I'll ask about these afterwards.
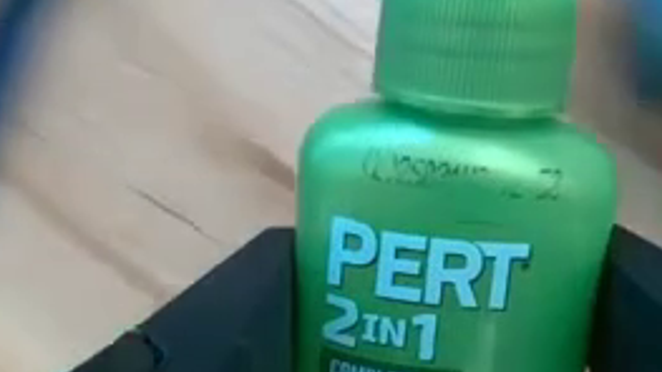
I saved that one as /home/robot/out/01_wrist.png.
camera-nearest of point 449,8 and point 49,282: point 449,8
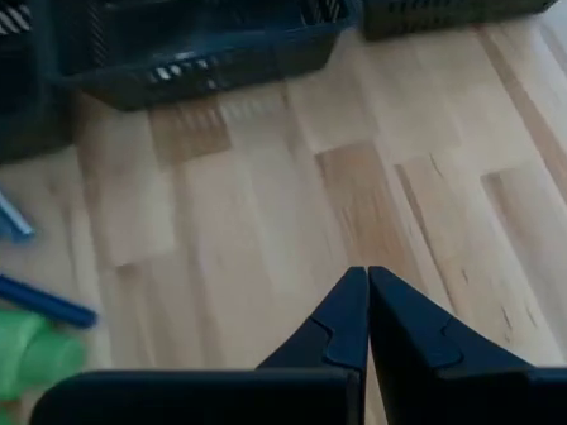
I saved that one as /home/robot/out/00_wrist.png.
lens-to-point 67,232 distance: 23.7 centimetres
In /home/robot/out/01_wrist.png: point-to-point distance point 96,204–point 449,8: 14.3 centimetres
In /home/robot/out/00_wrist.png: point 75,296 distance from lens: 22.4 centimetres
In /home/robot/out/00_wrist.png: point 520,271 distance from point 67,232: 24.7 centimetres
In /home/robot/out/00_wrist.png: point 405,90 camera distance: 25.0 centimetres
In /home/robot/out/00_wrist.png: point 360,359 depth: 5.9 centimetres
